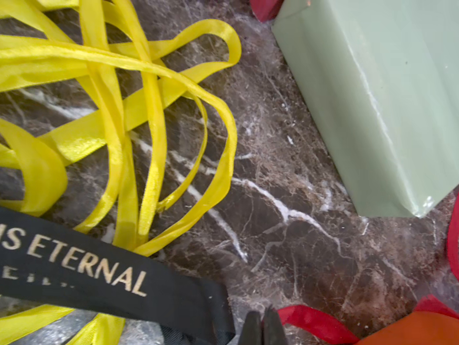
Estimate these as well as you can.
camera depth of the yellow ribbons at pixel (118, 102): 131 mm
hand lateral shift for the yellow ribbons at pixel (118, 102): 84 mm left
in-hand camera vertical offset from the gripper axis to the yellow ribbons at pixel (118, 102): 76 mm up
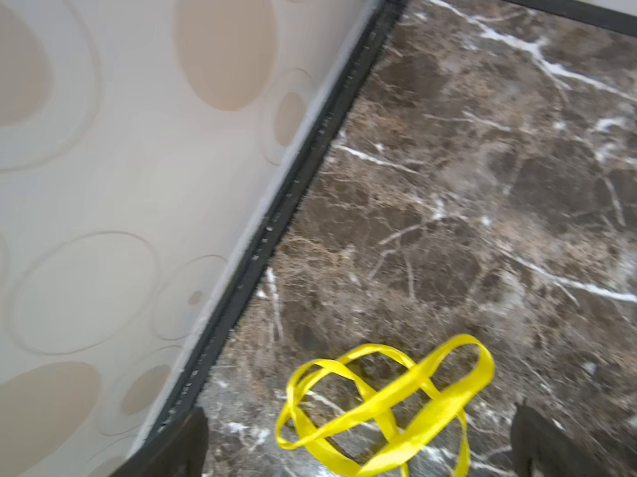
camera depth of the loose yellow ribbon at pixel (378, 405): 260 mm
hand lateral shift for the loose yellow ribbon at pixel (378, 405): 18 mm right
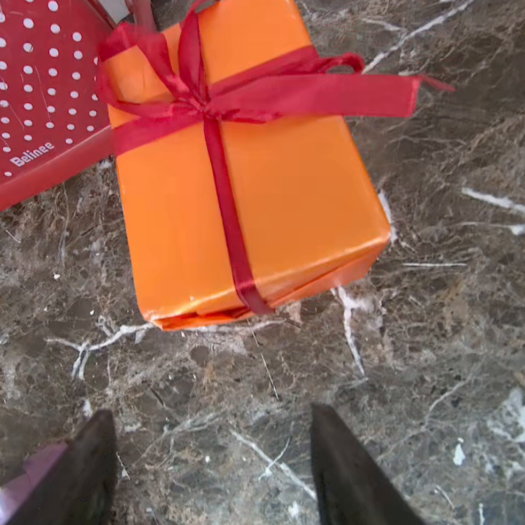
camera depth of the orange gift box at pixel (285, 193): 192 mm
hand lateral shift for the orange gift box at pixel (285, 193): 38 mm right
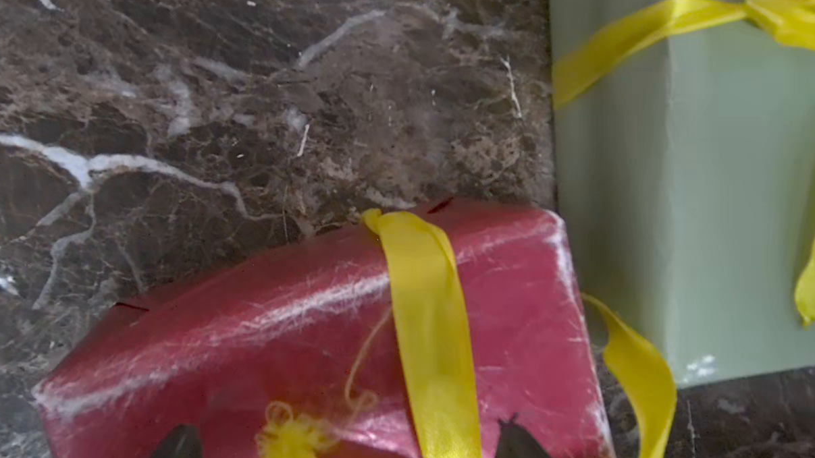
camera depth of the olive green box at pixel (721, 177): 141 mm
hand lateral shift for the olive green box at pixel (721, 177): 117 mm right
